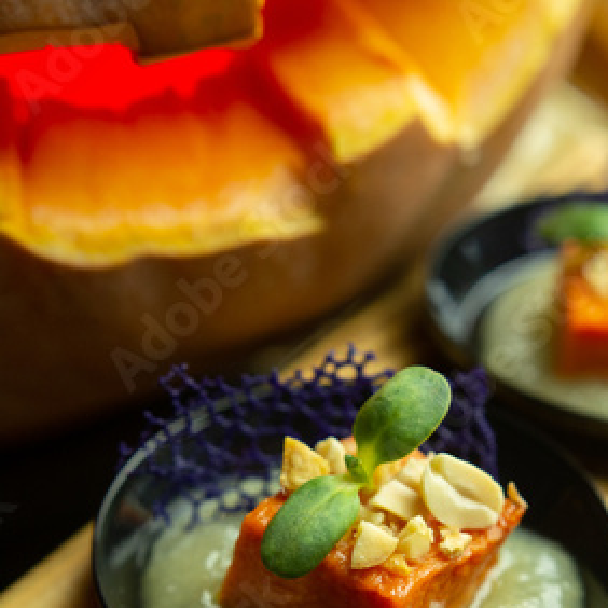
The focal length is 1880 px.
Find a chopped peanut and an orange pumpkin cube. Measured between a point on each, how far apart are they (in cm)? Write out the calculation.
Chopped peanut: pixel (460, 492), depth ≈ 32.0 cm
Orange pumpkin cube: pixel (365, 598), depth ≈ 30.5 cm
Offset across the image ≈ 2.4 cm
Depth offset = 32.0 − 30.5 = 1.5 cm
Distance = √(offset across the image² + depth offset²) = √(2.4² + 1.5²) = 2.8 cm
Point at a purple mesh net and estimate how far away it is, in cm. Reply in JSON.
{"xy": [279, 410], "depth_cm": 36.2}
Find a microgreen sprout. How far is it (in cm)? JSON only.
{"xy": [343, 490], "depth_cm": 30.6}
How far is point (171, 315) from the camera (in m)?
0.362
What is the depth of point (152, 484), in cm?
34.7
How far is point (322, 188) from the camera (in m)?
0.366
